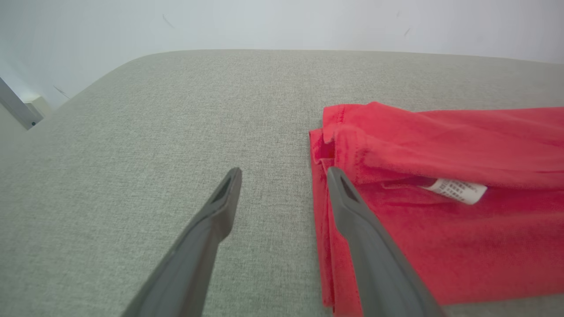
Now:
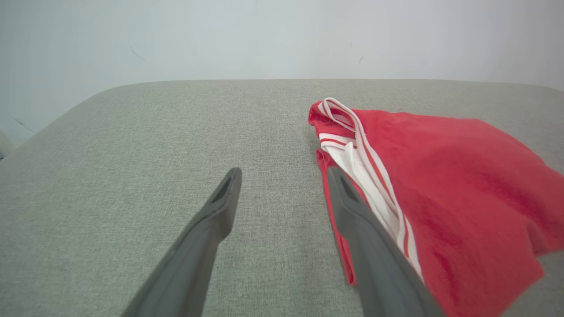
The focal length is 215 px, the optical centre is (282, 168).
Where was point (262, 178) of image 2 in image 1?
[302, 153]
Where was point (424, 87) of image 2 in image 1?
[486, 63]
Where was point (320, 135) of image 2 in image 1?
moved
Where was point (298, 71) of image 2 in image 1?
[335, 44]
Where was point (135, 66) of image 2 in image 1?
[166, 35]
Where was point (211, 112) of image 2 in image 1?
[245, 81]
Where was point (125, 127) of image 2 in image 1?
[156, 93]
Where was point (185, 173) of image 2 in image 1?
[218, 143]
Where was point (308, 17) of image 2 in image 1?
out of view
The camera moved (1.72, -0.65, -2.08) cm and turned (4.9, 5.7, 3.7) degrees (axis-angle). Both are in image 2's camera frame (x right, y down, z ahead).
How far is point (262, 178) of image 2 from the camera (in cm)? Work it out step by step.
In image 1: (302, 153)
Lens distortion: small
With the camera's turn undone = (302, 153) rotated by (-4.9, -5.7, -3.7) degrees = (280, 171)
Parallax in x = 280 - 262 = 18 px
Pixels from centre = 280 - 282 = -2 px
Depth = (focal length * move right - pixels from centre * move ahead) / parallax = (215 * 1.72 - (-2) * (-2.08)) / 18 = (369.8 - 4.16) / 18 = 365.64 / 18 = 20.3 cm
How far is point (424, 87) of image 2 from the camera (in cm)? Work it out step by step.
In image 1: (486, 63)
Lens distortion: too large to triangulate
Depth by eye ≈ 37.2 cm
